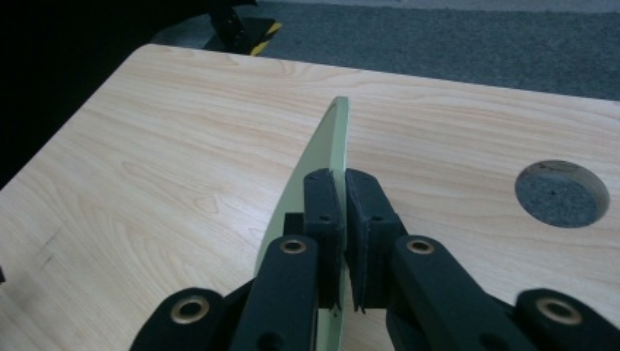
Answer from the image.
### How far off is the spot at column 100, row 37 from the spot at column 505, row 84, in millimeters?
As the crow flies, the spot at column 505, row 84 to the spot at column 100, row 37 is 1383 mm.

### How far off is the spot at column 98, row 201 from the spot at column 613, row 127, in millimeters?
As the crow flies, the spot at column 613, row 127 to the spot at column 98, row 201 is 449 mm.

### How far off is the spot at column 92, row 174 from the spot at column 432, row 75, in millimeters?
As the crow flies, the spot at column 432, row 75 to the spot at column 92, row 174 is 1034 mm.

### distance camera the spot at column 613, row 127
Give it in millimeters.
Seen from the camera, the spot at column 613, row 127 lies at a depth of 216 mm.

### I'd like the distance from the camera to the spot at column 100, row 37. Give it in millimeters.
The estimated depth of the spot at column 100, row 37 from the camera is 1133 mm.

